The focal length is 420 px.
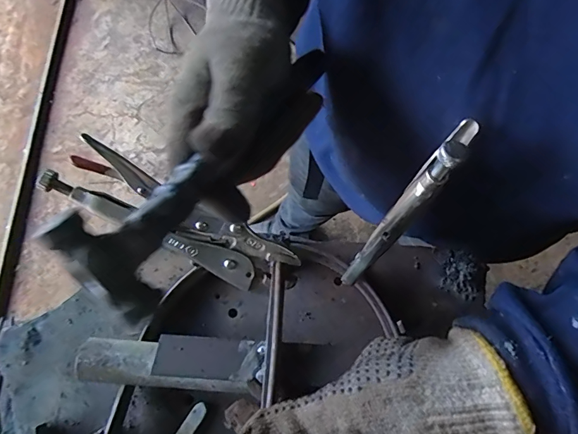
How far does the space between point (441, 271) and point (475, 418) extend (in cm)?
18.7

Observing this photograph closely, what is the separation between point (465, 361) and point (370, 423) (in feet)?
0.195

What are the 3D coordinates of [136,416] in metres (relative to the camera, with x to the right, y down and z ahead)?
(-0.128, 0.167, 0.347)

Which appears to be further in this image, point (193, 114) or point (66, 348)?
point (66, 348)

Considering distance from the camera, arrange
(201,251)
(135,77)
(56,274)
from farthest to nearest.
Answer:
(135,77) > (56,274) > (201,251)

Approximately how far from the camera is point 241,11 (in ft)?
0.820

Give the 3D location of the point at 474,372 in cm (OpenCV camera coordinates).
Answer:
(9.3, 7.8, 20.8)

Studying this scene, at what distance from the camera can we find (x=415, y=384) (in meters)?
0.207

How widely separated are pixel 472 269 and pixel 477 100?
0.605 feet

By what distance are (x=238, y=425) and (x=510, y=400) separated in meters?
0.154

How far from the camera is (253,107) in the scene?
235mm

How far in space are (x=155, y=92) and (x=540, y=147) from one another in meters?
1.364

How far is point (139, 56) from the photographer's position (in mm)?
1446

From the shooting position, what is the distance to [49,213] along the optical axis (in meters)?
1.288

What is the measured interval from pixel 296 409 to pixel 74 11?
1.695 m

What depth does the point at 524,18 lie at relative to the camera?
18.9 cm

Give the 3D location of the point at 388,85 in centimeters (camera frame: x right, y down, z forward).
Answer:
(6.1, -8.1, 25.5)

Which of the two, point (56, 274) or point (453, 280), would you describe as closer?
point (453, 280)

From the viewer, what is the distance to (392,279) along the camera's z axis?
0.376 m

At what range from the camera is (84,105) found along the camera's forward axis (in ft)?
4.513

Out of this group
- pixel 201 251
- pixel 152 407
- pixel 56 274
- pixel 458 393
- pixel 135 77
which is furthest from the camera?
pixel 135 77

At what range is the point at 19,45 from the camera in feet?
4.819
